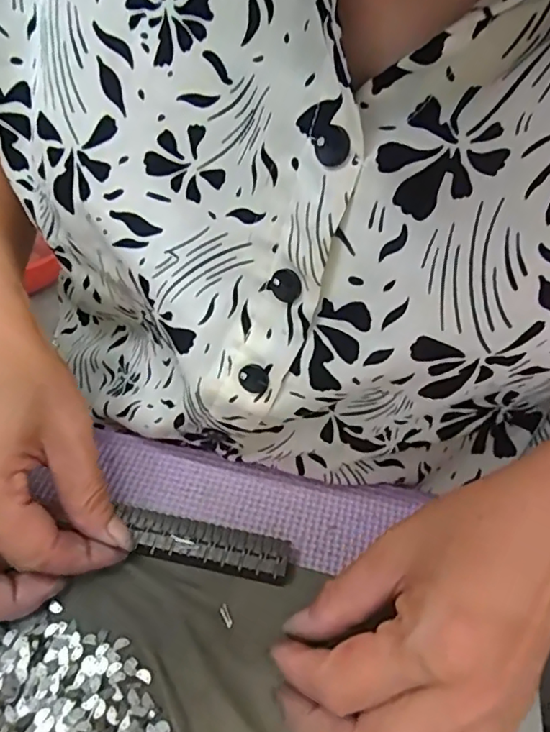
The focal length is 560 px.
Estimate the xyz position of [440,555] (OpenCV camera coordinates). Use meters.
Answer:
(0.057, 0.065, 0.192)

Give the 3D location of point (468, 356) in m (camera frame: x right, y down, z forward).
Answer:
(0.068, -0.003, 0.195)

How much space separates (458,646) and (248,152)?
175 millimetres

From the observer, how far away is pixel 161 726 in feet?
0.690

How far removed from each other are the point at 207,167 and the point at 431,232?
0.084 m

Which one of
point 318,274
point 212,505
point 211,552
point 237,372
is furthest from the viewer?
point 212,505

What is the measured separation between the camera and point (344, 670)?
184 millimetres

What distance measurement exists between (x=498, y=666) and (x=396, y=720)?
3.7 centimetres

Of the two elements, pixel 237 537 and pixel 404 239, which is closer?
pixel 404 239

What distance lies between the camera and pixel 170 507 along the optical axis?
27.7cm

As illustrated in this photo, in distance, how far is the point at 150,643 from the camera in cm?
22.9

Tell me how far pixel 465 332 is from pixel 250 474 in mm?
147

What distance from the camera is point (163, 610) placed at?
23.8 centimetres

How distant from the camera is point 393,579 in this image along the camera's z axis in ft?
0.674

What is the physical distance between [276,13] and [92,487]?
18.9cm

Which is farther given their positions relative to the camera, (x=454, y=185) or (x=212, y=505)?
(x=212, y=505)

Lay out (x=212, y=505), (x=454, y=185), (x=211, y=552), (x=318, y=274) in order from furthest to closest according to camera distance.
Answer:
1. (x=212, y=505)
2. (x=211, y=552)
3. (x=318, y=274)
4. (x=454, y=185)

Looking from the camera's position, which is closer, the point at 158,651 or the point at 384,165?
the point at 384,165

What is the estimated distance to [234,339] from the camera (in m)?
0.222

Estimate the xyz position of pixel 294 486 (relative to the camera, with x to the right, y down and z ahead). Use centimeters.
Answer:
(1.0, 6.2, 28.9)

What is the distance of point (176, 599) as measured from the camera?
241 millimetres

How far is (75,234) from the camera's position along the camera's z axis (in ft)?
0.790

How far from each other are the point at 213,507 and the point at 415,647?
132 mm
